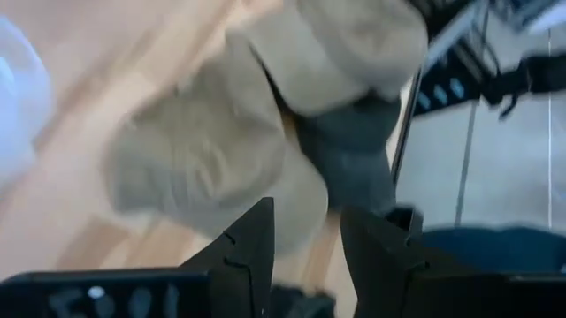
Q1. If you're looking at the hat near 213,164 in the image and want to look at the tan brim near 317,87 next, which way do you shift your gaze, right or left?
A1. Right

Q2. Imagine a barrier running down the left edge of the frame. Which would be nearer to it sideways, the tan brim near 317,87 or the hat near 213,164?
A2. The hat

